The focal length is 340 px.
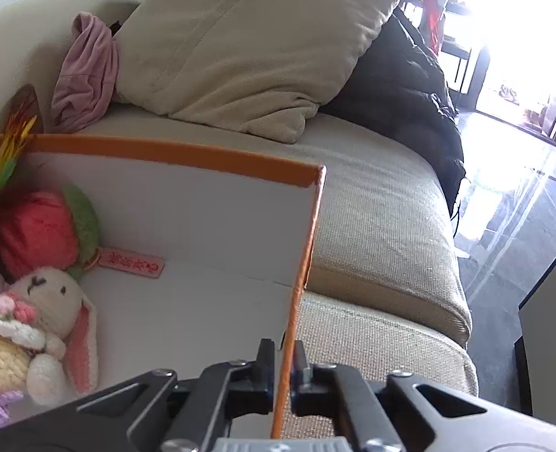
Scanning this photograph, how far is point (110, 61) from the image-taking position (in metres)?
0.484

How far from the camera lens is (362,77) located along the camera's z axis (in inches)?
21.86

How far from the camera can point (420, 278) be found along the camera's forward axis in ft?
1.114

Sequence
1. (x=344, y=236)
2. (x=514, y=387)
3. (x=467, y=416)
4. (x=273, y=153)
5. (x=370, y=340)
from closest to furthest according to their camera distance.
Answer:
(x=467, y=416)
(x=370, y=340)
(x=344, y=236)
(x=273, y=153)
(x=514, y=387)

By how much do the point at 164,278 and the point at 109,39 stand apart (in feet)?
1.570

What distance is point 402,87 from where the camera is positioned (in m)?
0.558

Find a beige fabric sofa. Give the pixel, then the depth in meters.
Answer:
(381,230), 0.376 meters

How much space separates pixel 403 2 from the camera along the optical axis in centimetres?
114.9

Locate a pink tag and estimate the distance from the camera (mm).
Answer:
(131, 264), 254 mm

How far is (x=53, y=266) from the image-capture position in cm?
22.2

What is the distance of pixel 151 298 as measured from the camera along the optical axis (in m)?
0.235

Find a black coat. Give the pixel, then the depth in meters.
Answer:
(412, 91), 0.557 meters

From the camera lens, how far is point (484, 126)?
1855 millimetres

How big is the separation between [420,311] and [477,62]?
7.110ft

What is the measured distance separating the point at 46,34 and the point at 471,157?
66.73 inches

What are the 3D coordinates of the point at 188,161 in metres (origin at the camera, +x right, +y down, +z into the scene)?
(-0.057, -0.041, 0.212)

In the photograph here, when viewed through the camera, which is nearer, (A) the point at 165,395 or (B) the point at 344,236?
(A) the point at 165,395

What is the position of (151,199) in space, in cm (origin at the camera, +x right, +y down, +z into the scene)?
(-8.9, -2.0, 23.2)

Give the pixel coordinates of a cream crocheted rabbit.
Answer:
(52,295)

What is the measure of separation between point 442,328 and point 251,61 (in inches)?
17.58

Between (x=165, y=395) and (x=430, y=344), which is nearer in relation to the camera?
(x=165, y=395)
